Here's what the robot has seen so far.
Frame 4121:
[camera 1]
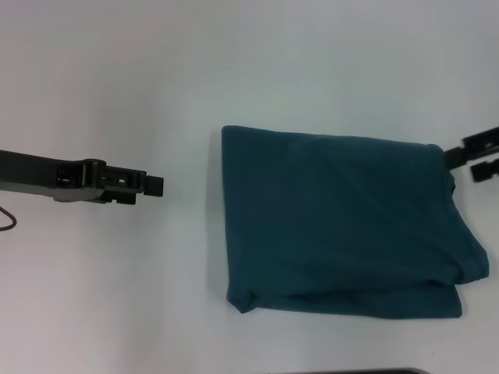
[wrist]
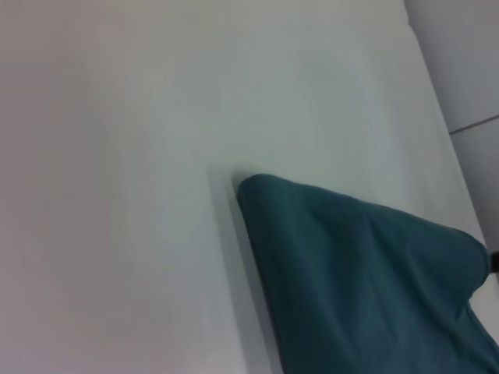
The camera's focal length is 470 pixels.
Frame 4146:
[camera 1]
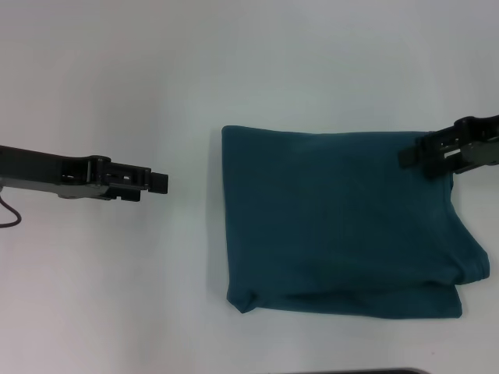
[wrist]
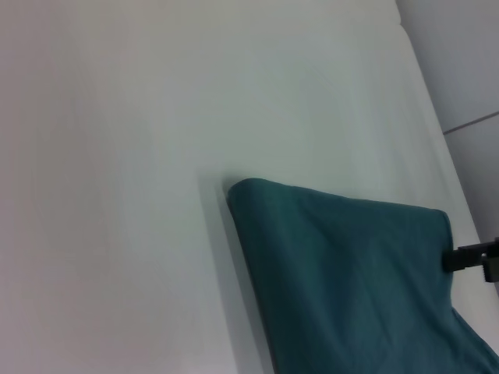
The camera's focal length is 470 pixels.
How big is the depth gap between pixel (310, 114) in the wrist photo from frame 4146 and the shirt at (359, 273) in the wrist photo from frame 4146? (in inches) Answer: 3.0
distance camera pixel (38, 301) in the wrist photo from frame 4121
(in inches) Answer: 7.6
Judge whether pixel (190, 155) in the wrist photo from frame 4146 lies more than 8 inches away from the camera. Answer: yep
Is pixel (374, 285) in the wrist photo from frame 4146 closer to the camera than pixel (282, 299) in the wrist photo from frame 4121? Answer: nope
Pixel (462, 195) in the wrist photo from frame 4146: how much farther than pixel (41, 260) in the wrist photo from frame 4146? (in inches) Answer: 22.5
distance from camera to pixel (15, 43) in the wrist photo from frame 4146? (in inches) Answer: 8.9
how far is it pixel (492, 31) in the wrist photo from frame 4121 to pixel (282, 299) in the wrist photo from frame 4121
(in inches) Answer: 27.7
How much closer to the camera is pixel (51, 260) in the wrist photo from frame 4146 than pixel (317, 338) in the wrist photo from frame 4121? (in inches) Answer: 3.8
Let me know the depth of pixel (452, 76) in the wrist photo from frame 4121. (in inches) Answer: 32.8
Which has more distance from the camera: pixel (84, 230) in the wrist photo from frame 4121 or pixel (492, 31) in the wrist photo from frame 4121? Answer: pixel (492, 31) in the wrist photo from frame 4121
